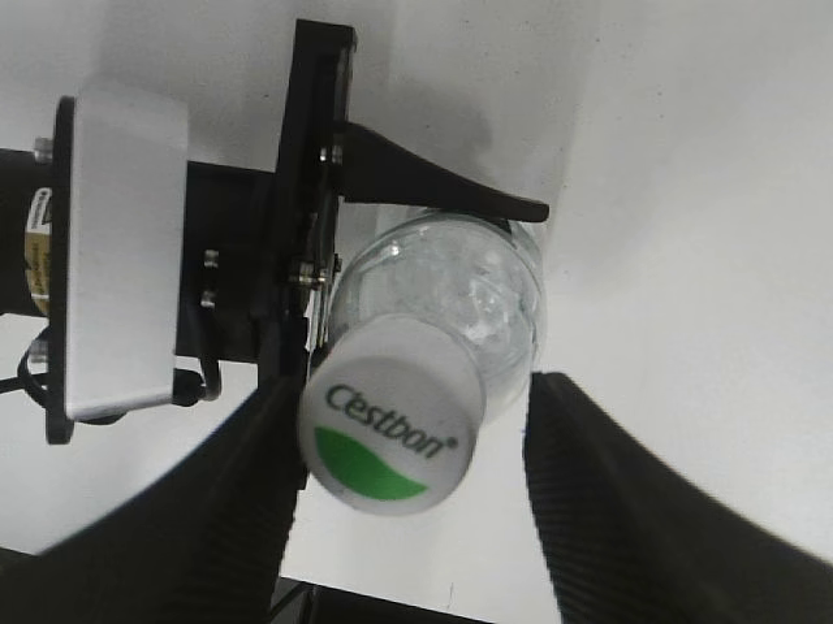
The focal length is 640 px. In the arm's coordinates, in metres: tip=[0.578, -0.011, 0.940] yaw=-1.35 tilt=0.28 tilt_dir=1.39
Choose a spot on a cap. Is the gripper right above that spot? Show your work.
Cap: pixel (392, 436)
Going straight down, the gripper lands at: (413, 421)
Gap right in the picture ≈ 0.000 m
Gap up in the picture ≈ 0.004 m
Picture right, in the arm's axes = (cos(yaw), sin(yaw)) = (cos(-1.35), sin(-1.35)) = (0.219, -0.976)
Picture up, in the arm's axes = (-sin(yaw), cos(yaw)) = (0.976, 0.219)
Move = gap right · picture right + gap up · picture up = 0.000 · (0.219, -0.976) + 0.004 · (0.976, 0.219) = (0.004, 0.001) m
Goal = tip + move = (0.578, -0.011) + (0.004, 0.001) = (0.582, -0.010) m
Distance to move = √(0.004² + 0.001²) = 0.004 m
Lined up (within 0.02 m)? 0.004 < 0.02, so yes
